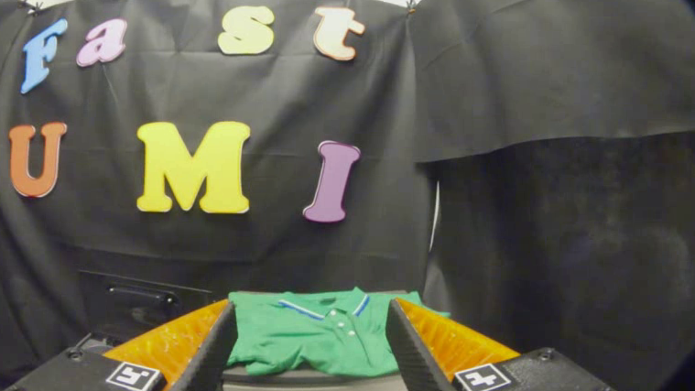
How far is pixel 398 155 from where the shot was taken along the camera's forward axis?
3.120 feet

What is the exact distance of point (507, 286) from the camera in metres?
0.633

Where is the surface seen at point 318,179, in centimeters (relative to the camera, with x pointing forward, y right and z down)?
(89.9, -8.9, -5.5)

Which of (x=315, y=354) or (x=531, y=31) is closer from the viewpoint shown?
(x=315, y=354)

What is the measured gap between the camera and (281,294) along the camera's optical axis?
1.794ft

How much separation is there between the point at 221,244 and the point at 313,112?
1.792 ft

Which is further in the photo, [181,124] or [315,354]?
[181,124]

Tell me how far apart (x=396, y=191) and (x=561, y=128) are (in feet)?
1.900

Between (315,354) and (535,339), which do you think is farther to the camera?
(535,339)

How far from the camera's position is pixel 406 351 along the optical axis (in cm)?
11.0

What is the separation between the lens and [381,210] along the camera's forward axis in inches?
37.46

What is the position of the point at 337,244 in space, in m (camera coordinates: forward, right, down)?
(0.943, -0.031, 0.183)

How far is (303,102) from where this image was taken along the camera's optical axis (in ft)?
2.795

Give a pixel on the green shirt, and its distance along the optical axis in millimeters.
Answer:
(315,336), 396 millimeters

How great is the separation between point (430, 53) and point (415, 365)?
3.377 feet

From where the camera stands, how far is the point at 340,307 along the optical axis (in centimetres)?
50.3

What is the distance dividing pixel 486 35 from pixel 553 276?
2.293 feet

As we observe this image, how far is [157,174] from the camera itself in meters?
0.734
